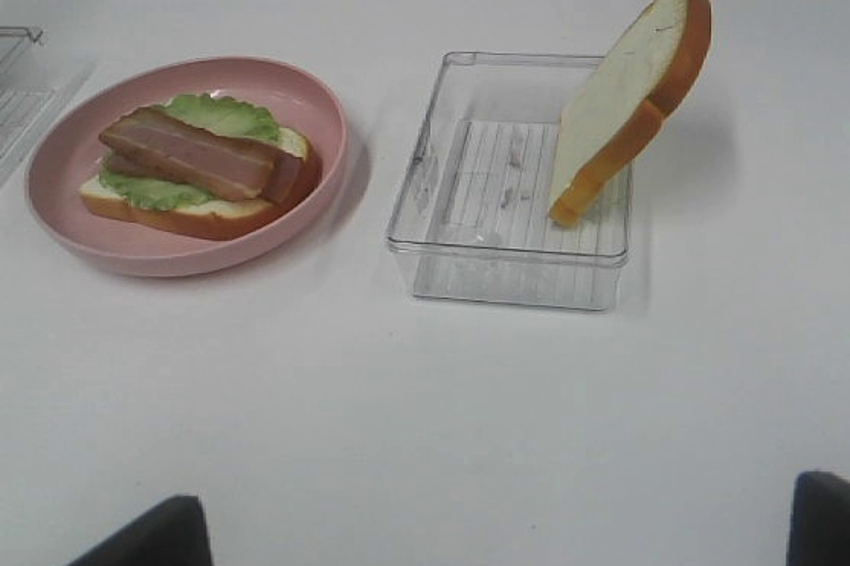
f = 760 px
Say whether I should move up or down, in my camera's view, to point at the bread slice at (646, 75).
Go up.
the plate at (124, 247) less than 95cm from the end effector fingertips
Yes.
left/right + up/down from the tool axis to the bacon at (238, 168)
14.5cm left and 0.2cm up, then it's aligned.
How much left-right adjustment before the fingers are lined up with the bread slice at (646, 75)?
Approximately 9.2cm right.
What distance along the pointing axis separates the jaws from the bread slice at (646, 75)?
Estimated 33.3cm.
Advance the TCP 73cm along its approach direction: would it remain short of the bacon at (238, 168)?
No.
